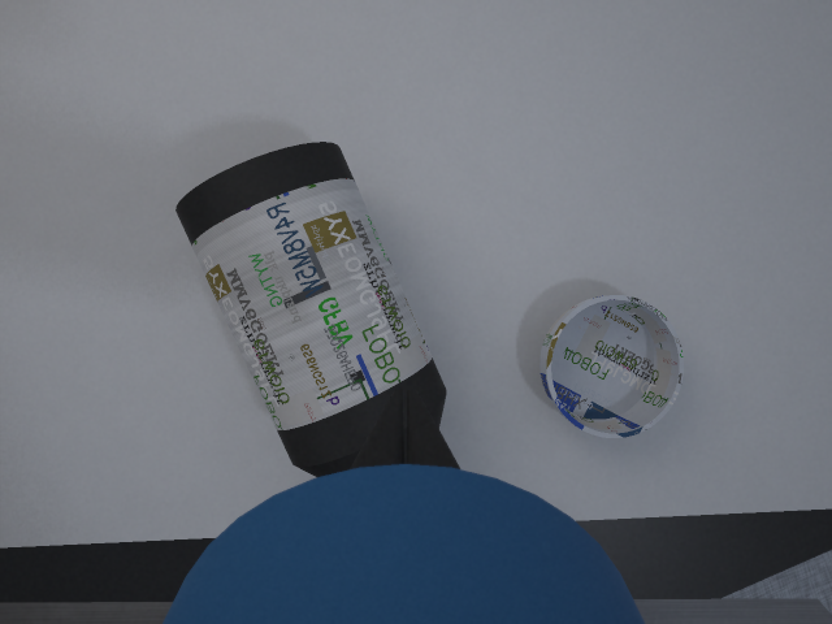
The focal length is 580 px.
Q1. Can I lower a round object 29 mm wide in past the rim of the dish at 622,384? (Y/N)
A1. Y.

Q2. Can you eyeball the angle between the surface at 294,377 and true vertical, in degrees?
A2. 62°.

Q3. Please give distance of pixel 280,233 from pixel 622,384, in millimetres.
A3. 183 mm.

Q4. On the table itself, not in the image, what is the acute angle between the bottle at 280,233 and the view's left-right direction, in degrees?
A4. 66°.

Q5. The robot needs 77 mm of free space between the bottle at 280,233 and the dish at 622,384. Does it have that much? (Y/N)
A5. N.

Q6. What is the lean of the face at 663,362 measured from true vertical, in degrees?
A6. 11°.

